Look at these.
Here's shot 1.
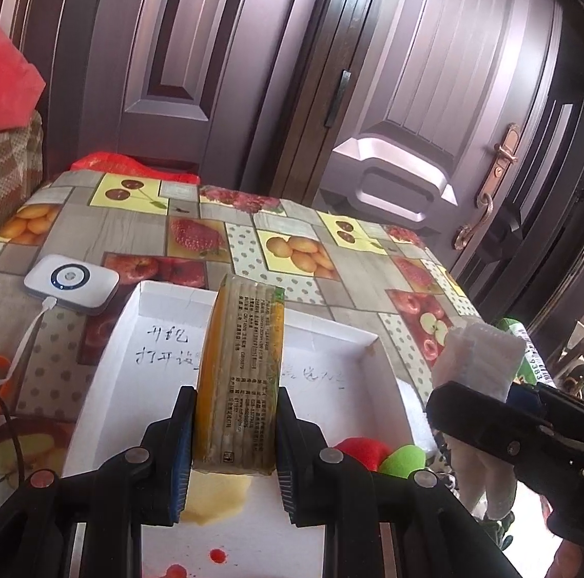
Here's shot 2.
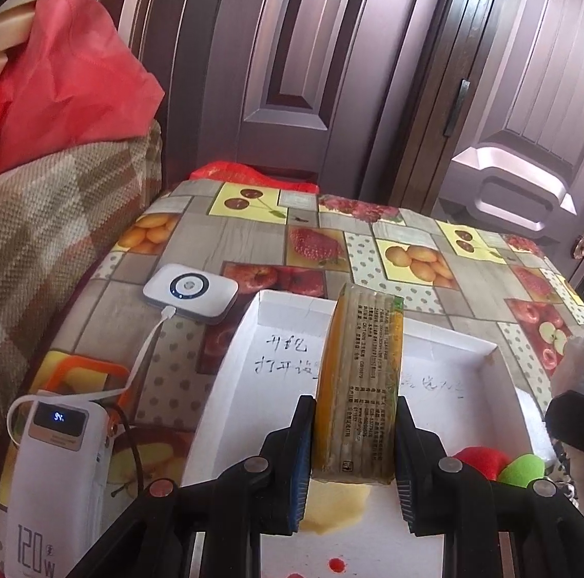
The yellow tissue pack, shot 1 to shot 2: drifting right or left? right
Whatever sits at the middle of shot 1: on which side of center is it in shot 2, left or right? right
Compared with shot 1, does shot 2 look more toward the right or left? left
